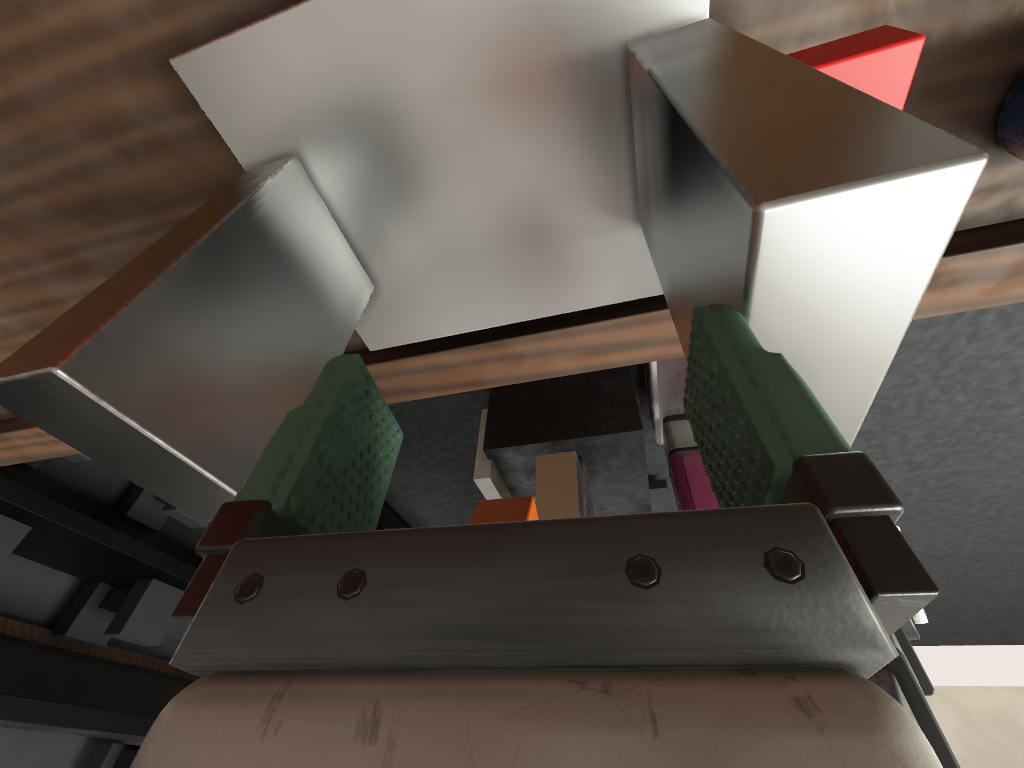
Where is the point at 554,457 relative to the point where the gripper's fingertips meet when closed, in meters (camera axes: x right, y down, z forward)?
(0.100, 0.182, 0.914)

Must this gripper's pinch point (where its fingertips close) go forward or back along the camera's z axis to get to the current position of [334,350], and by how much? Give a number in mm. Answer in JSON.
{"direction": "forward", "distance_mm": 138}

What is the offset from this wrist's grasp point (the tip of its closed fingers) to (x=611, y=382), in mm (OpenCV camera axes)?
(286, -3, 1108)

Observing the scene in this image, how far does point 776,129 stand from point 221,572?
15.3 centimetres

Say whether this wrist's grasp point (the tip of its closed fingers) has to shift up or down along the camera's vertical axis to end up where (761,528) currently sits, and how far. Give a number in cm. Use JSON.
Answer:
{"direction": "down", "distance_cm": 2.1}

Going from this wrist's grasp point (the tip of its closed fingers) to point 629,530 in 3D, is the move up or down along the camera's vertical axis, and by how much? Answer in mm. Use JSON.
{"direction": "down", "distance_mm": 23}

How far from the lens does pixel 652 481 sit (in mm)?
2133

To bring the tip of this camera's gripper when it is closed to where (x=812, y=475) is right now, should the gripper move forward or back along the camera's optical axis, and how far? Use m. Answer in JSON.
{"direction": "back", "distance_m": 0.062}

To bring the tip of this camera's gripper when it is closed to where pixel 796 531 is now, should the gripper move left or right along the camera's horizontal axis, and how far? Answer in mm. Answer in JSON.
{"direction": "right", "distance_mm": 34}

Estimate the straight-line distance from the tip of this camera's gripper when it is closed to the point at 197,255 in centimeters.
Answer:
16.3

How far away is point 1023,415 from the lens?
173.7 cm

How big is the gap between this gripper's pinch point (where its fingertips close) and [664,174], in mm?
110

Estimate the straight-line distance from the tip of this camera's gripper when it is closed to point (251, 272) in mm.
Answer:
169

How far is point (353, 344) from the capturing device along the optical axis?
44.4 cm

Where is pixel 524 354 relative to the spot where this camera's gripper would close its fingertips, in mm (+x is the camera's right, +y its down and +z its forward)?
(7, -27, 270)

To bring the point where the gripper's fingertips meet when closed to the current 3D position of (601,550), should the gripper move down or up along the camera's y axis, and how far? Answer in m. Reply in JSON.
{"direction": "down", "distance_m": 0.025}

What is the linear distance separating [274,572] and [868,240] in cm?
13.0

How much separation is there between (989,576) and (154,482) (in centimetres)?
453.7

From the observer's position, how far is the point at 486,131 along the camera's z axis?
0.248 metres

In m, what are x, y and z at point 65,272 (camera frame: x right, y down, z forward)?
(-0.416, -0.104, 0.396)
